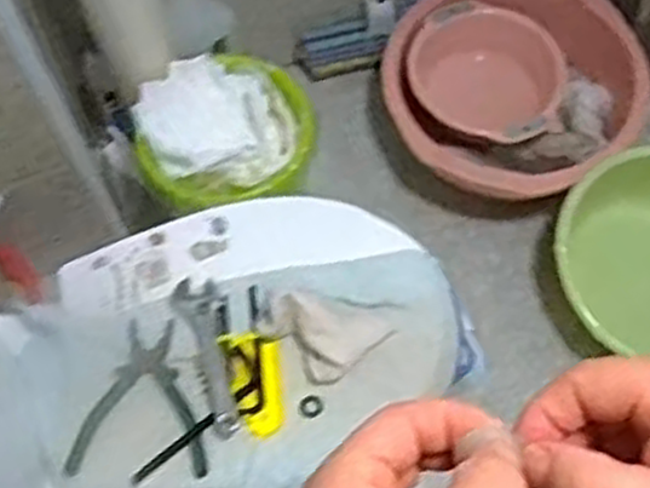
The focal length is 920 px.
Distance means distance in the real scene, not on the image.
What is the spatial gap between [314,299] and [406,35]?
2.116 feet

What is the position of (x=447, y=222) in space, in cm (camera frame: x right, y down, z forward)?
(19.5, -3.5, 146.0)

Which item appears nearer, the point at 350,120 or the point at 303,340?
the point at 303,340

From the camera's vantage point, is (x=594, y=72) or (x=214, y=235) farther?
(x=594, y=72)

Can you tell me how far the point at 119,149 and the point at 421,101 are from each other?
50.0 cm

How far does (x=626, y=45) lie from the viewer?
1.366 meters

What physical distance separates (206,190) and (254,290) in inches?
10.34

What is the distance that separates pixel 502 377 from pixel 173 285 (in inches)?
23.84

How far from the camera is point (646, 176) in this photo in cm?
134.5

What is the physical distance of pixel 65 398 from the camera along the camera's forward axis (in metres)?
0.994

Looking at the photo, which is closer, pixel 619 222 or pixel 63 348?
pixel 63 348

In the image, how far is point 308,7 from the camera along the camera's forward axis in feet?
4.817

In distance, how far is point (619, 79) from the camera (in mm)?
1391

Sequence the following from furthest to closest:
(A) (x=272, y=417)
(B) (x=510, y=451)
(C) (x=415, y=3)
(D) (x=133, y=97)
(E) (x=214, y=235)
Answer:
(C) (x=415, y=3) > (D) (x=133, y=97) > (E) (x=214, y=235) > (A) (x=272, y=417) > (B) (x=510, y=451)

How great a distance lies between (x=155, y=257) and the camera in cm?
105.9

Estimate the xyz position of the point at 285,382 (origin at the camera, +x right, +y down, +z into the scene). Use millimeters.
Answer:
(-42, 146, 979)

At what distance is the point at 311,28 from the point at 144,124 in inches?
13.97

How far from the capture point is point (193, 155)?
1.243 m

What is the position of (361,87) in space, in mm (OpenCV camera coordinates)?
(62, -267, 1570)

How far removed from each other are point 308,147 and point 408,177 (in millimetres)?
288

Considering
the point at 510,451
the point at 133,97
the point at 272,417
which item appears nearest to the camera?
the point at 510,451

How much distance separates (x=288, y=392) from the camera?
97.6 centimetres

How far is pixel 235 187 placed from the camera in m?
1.239
